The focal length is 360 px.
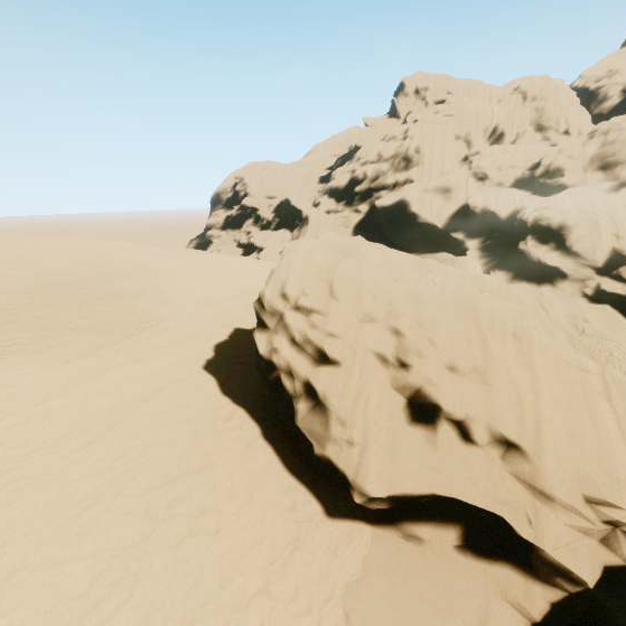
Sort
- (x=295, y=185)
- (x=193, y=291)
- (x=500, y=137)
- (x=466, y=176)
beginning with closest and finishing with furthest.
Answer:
(x=193, y=291) → (x=466, y=176) → (x=500, y=137) → (x=295, y=185)

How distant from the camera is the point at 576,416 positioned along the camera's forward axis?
19.7ft

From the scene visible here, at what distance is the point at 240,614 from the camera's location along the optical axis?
15.8ft

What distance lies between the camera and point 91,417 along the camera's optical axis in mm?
7148

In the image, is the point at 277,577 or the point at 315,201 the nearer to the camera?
the point at 277,577

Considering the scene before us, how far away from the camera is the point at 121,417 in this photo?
7.41 meters

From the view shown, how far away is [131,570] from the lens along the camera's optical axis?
192 inches

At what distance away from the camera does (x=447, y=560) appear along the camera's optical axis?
593 cm

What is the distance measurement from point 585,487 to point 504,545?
1.55 meters

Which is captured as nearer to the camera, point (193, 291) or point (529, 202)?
point (193, 291)

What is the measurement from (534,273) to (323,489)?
75.2ft

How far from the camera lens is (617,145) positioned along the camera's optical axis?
88.5 feet

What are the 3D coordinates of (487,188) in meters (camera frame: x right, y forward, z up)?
(16.30, 34.07, 11.66)

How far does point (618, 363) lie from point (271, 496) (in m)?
16.9

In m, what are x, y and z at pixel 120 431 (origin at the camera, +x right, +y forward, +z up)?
(-3.85, 7.02, -2.36)

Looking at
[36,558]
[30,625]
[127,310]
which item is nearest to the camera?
[30,625]

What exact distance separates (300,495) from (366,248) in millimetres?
5797

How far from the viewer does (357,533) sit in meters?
6.38

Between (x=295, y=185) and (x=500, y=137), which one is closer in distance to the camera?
(x=500, y=137)

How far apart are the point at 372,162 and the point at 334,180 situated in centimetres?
567

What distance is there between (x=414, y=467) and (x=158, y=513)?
4.23 m

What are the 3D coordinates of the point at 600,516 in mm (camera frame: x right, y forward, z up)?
(4234, 5426, -3003)

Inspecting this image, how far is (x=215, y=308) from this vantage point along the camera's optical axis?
14.3 m
